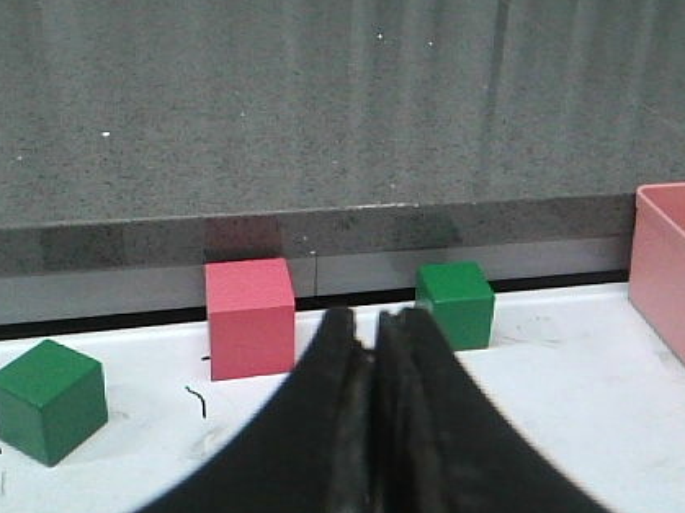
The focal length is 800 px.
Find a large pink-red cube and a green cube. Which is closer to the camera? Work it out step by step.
Large pink-red cube: pixel (250, 291), depth ≈ 56.3 cm
Green cube: pixel (48, 394), depth ≈ 47.7 cm
Comparison: 47.7 < 56.3
Closer to the camera: green cube
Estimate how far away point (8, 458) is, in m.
0.49
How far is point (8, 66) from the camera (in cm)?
82.4
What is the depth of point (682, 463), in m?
0.52
